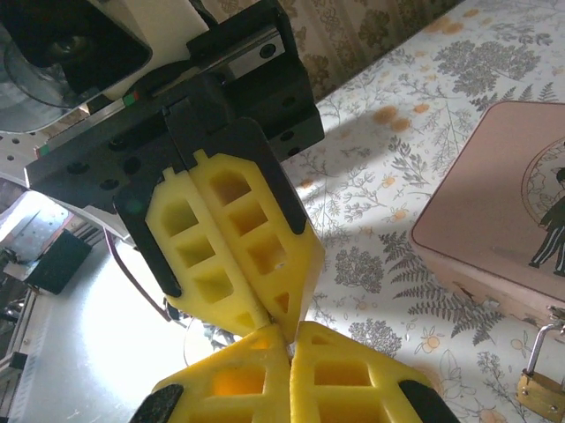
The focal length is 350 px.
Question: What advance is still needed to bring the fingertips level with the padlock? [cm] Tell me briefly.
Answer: 9.8 cm or so.

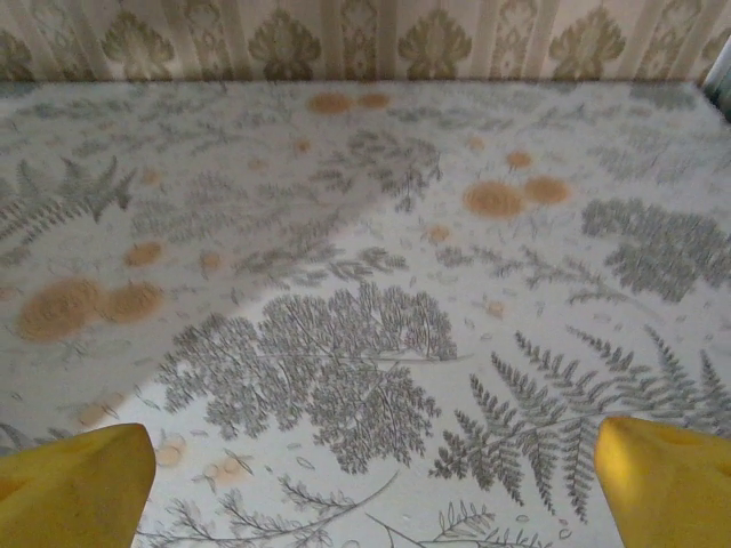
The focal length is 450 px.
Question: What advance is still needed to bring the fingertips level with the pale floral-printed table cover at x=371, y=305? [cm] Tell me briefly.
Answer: 15.5 cm or so.

